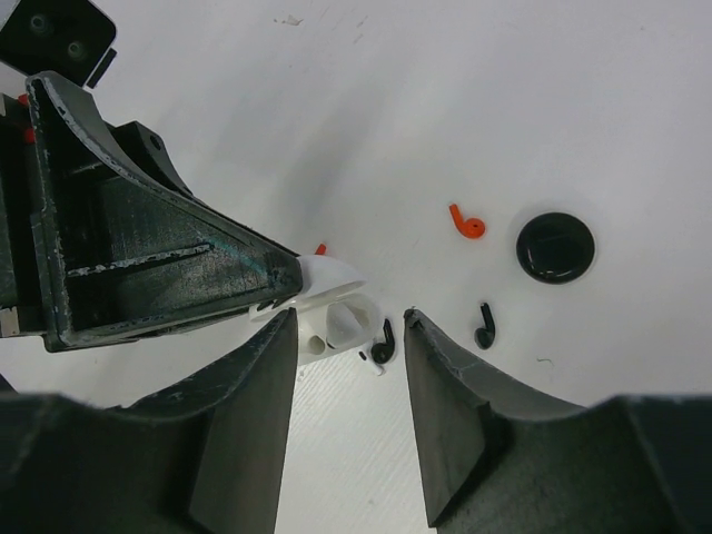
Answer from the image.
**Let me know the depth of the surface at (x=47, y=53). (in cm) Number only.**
18.3

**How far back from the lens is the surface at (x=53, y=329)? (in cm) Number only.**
14.3

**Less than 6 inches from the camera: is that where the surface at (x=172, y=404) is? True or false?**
true

